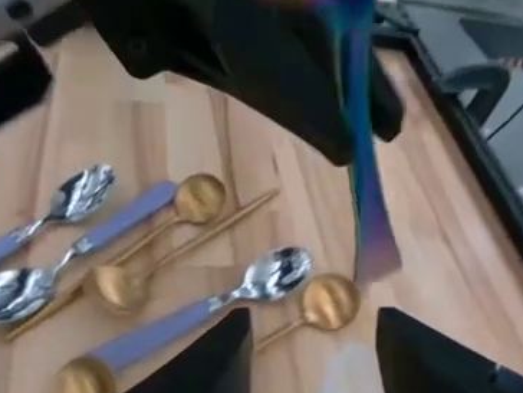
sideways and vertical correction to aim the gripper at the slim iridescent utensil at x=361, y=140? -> Shift it 0.7 cm to the right and 4.2 cm up.
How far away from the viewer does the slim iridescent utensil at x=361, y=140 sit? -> Depth: 9.6 cm.
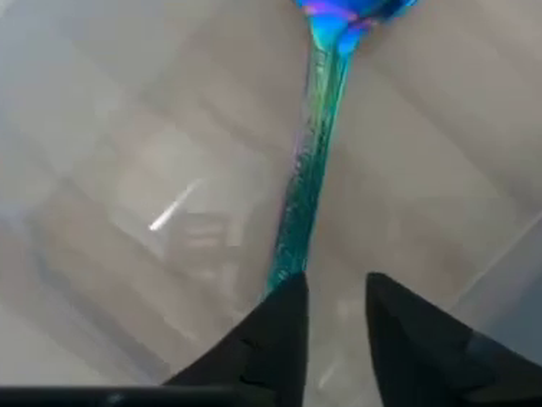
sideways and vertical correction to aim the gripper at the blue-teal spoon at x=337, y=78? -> Shift it 0.0 cm to the left and 4.4 cm up.
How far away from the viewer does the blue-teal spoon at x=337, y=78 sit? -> Depth: 13.1 cm.
